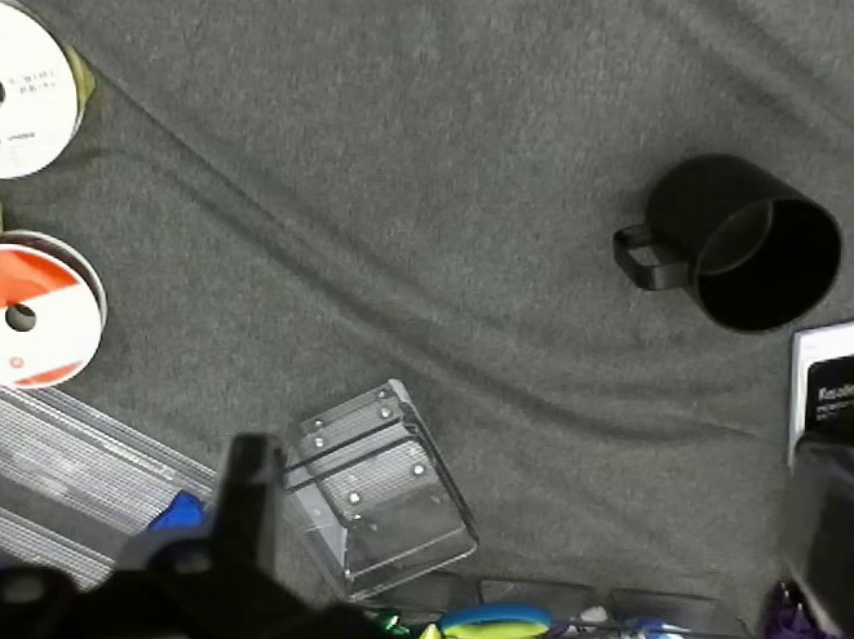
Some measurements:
What's the minimum gripper opening that fits around the black cup?
A. 0.121m
B. 0.081m
A. 0.121m
Straight-line distance, the black cup @ (742, 239) to the grey cloth @ (414, 80)?
A. 0.419m
B. 0.232m
B. 0.232m
